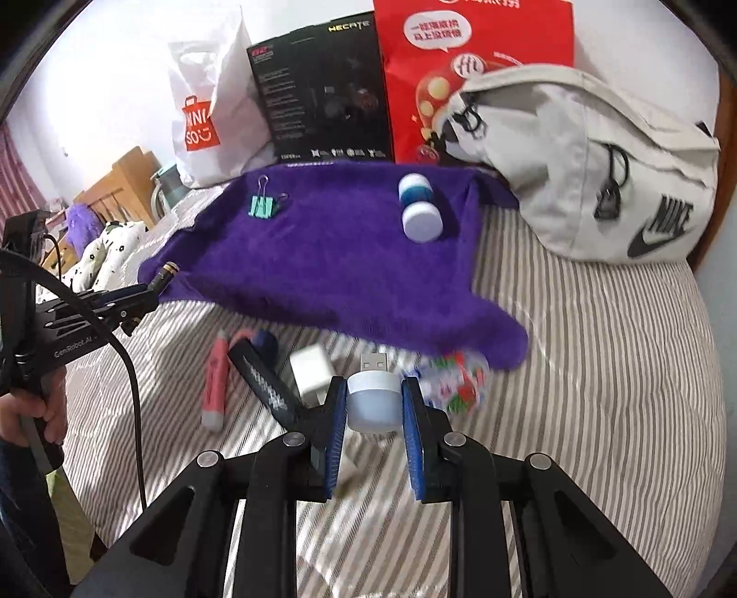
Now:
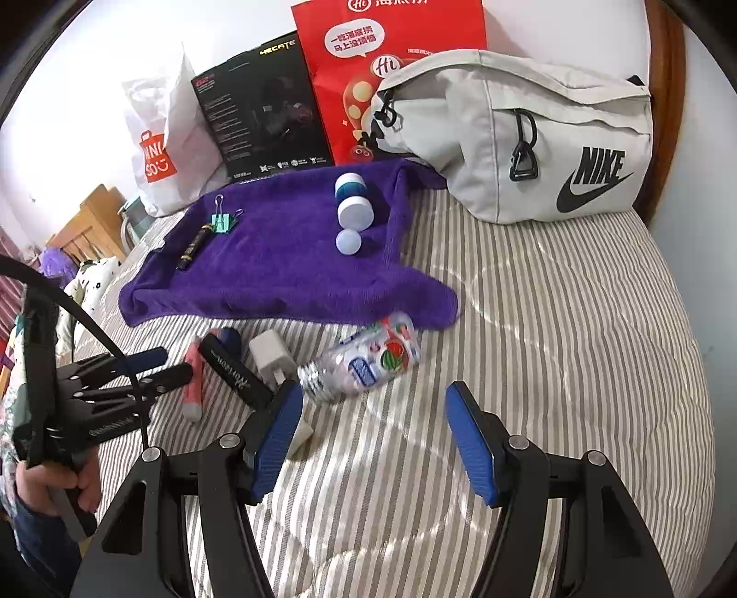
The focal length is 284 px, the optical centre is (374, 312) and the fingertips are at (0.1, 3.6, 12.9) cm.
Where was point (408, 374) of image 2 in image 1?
[469, 417]
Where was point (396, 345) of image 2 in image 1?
[468, 390]
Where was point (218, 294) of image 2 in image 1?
[256, 287]
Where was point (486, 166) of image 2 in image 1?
[572, 198]
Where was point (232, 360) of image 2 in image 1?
[267, 371]
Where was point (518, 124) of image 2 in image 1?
[610, 160]
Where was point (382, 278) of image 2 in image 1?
[457, 309]
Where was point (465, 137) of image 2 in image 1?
[555, 162]
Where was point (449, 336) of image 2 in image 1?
[514, 378]
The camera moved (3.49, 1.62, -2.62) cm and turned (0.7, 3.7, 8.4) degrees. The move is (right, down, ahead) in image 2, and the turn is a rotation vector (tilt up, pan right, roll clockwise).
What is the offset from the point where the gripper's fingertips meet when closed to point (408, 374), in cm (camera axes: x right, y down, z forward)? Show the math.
In image 1: (469, 417)
Lens distortion: too large to triangulate
Depth ~ 19.5 cm
Right of the camera ~ 2.4 cm
Down from the camera ~ 4.4 cm
From the fingertips = (right, down, depth) - fingertips = (2.4, 4.4, 19.5) - (0.1, 3.6, 12.9) = (2.3, 0.8, 6.6) cm
Would the fingertips close on that exact spot? no
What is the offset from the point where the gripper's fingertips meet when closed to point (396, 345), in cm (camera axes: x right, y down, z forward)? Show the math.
In image 1: (468, 390)
Lens distortion: too large to triangulate
Depth ~ 17.7 cm
Right of the camera = (x - centre x) * depth / focal length = (396 - 374) * 17.7 / 284 = 1.4 cm
Down from the camera = (y - centre y) * depth / focal length = (345 - 312) * 17.7 / 284 = 2.1 cm
From the fingertips = (right, down, depth) - fingertips = (1.4, 2.1, 17.7) - (0.1, 3.6, 12.9) = (1.3, -1.5, 4.8) cm
Would the fingertips close on that exact spot? no
